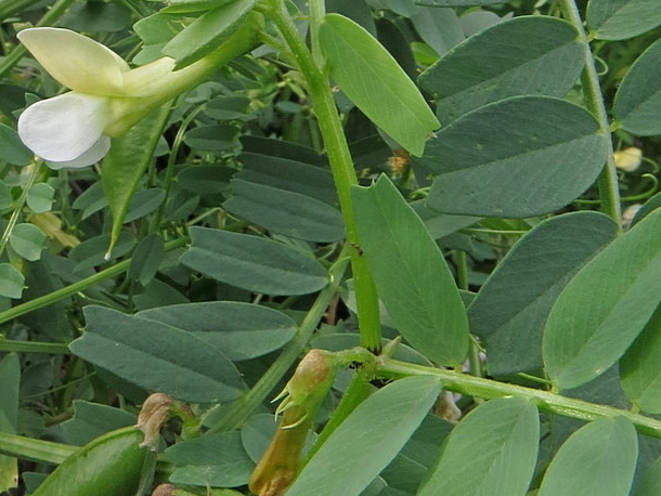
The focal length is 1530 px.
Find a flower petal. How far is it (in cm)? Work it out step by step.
Pixel: (75, 59)
Edge pixels: (17, 31), (121, 83)
Span in the image = √((121 − 17)² + (83 − 31)²) = 116 px
Physical span ≈ 1.2 cm
Distance = focal length × physical span ÷ span in the image = 1530 × 1.2 ÷ 116 = 15.8 cm
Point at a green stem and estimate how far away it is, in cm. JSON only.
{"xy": [571, 18], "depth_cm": 16.8}
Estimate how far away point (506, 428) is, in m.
0.139
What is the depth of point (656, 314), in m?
0.139
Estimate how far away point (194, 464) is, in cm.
17.3
